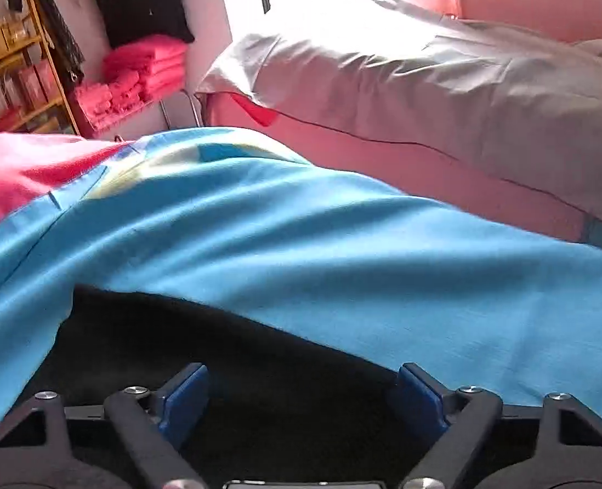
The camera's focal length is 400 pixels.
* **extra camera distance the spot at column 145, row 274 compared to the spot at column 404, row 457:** 118mm.
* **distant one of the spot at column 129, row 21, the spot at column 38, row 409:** The spot at column 129, row 21.
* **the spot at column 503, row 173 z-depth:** 592mm.
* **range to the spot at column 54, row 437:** 62mm.
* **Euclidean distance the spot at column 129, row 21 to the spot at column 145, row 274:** 1769mm.
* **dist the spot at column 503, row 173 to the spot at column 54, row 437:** 665mm.
